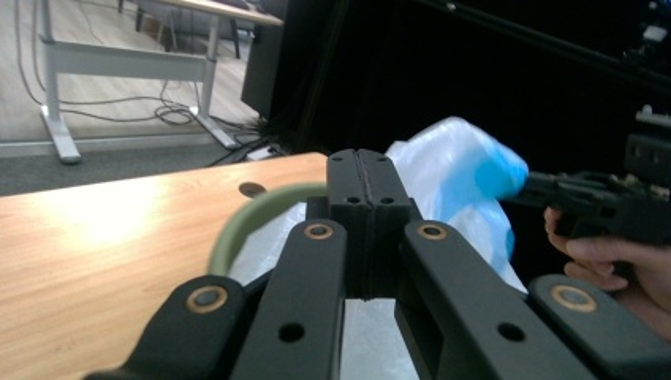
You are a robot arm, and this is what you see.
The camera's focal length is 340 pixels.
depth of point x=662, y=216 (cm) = 23
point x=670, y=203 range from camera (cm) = 23
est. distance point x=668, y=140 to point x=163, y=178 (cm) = 59
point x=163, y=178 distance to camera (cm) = 55
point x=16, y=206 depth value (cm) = 41
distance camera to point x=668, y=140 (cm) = 24
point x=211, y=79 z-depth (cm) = 201
